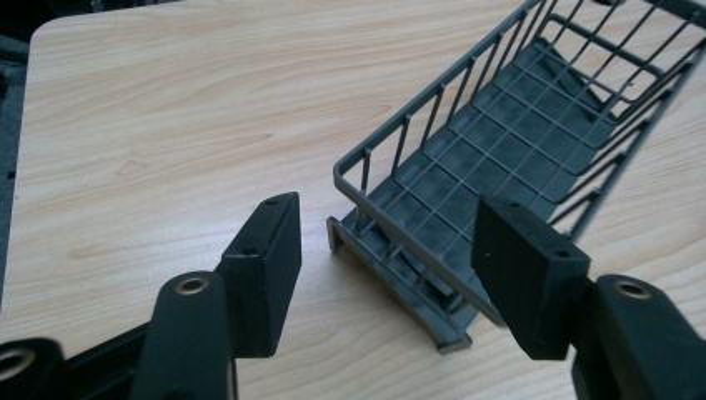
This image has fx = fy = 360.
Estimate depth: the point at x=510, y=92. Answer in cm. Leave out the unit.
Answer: 28.9
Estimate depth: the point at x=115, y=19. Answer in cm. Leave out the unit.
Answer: 32.7
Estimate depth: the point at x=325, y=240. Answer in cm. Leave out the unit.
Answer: 24.3
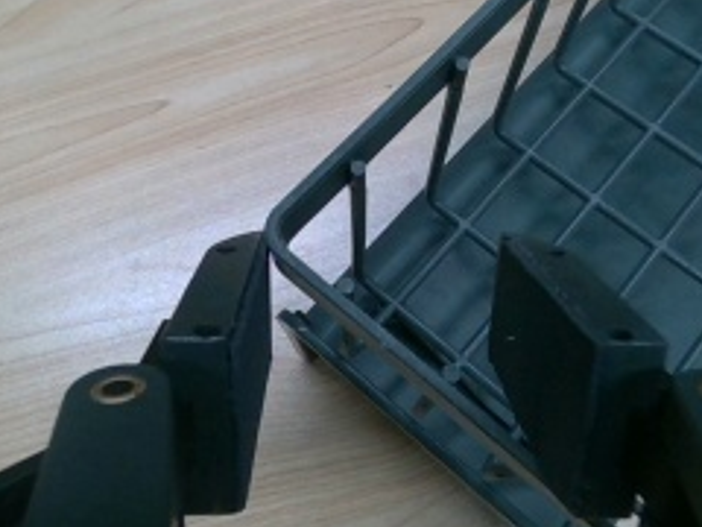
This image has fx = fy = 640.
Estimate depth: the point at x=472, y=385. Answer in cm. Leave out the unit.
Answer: 18.6
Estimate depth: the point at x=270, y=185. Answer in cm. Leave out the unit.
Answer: 21.4
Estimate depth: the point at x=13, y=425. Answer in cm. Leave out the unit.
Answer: 18.8
